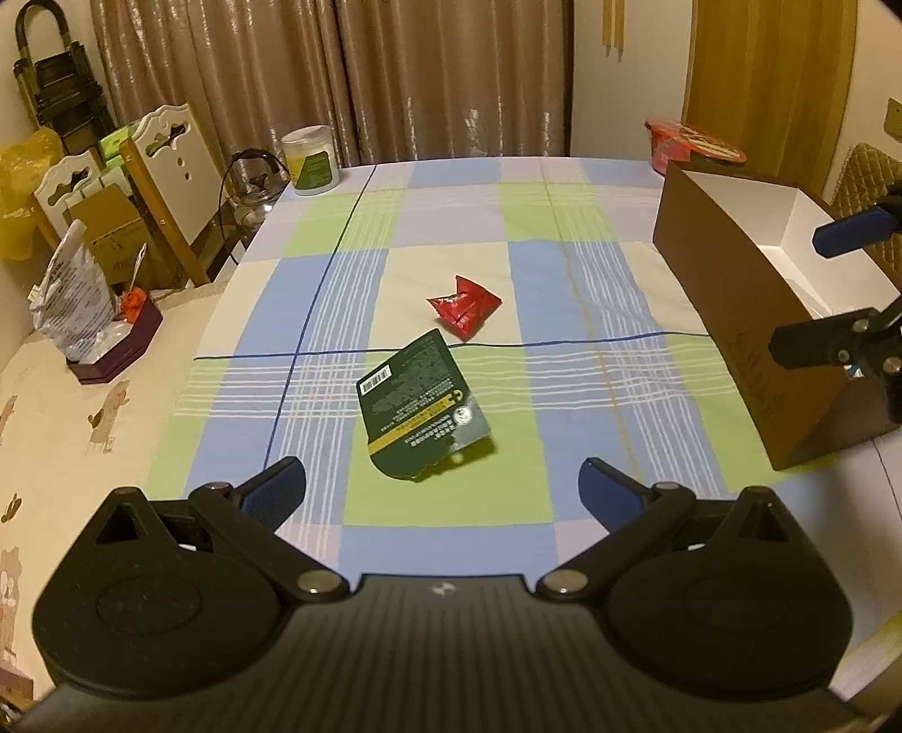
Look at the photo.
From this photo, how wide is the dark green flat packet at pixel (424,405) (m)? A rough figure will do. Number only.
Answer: 0.09
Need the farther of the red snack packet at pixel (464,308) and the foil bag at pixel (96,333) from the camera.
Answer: foil bag
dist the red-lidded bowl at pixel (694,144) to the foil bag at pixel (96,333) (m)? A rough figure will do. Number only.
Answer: 1.31
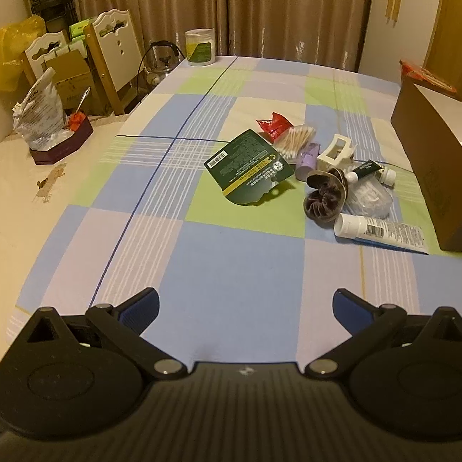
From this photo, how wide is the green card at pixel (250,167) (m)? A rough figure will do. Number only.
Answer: 0.09
